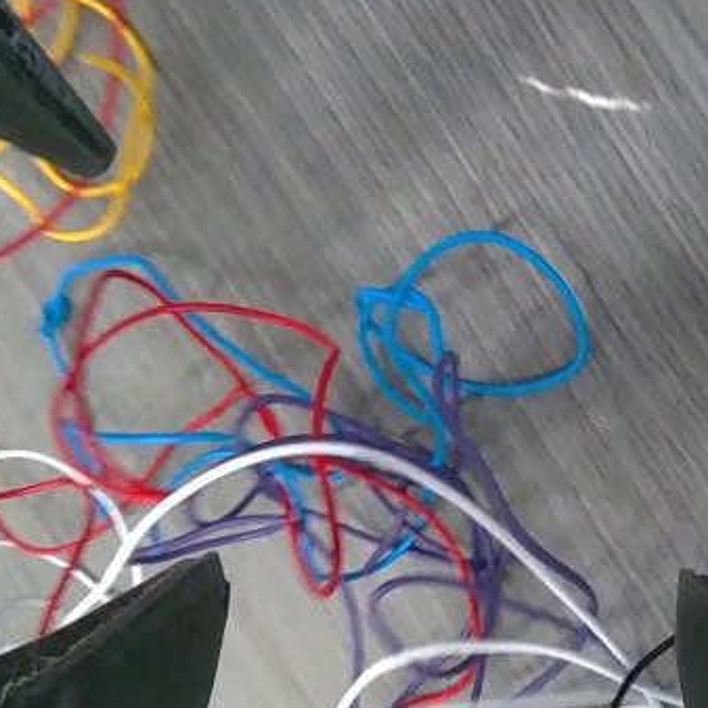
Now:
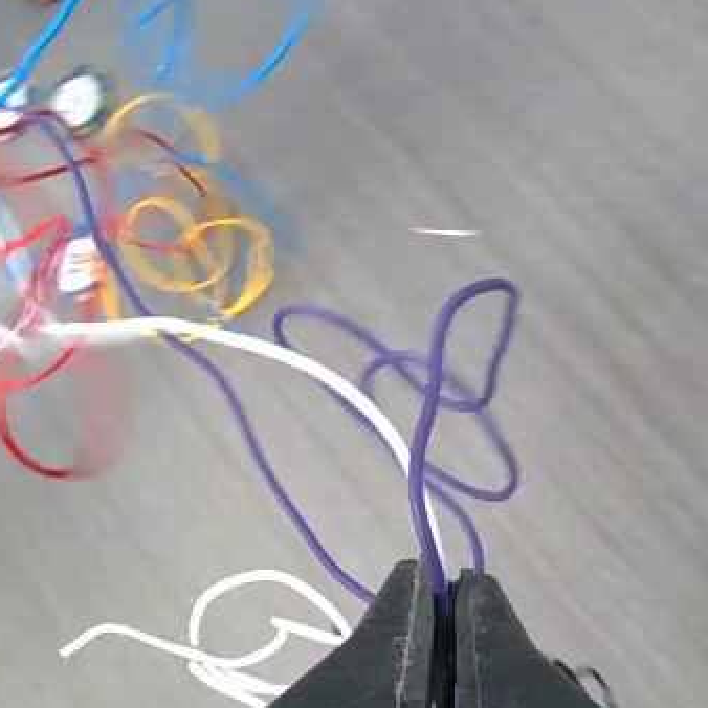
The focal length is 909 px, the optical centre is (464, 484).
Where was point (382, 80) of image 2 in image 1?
out of view
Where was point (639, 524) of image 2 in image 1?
out of view
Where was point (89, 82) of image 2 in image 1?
out of view
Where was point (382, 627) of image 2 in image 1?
on the gripper
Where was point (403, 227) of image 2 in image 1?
[481, 62]
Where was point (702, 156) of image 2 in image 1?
out of view
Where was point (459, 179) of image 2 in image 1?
out of view
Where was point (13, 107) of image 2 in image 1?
out of view
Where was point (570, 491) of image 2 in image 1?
out of view
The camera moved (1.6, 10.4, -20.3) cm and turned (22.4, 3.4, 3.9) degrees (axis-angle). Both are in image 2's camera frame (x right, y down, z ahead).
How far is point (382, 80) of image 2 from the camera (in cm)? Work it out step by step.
Same point in image 1: out of view, so can't triangulate
Depth ≈ 40.6 cm
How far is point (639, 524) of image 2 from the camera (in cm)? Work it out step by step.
Same point in image 1: out of view, so can't triangulate
Depth ≈ 35.0 cm
